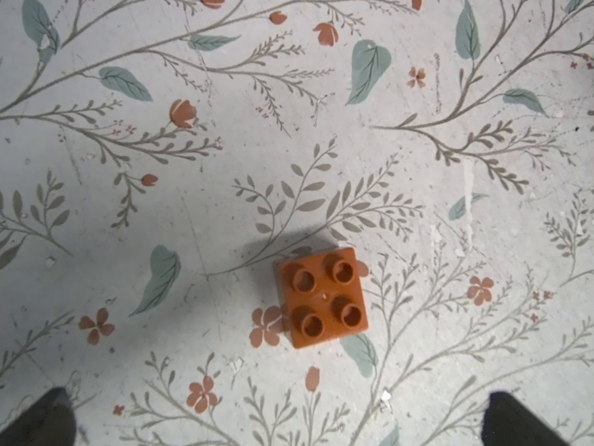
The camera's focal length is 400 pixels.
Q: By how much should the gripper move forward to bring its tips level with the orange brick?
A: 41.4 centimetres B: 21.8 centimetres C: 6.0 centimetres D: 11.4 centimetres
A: C: 6.0 centimetres
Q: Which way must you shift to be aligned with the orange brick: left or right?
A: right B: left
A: A: right
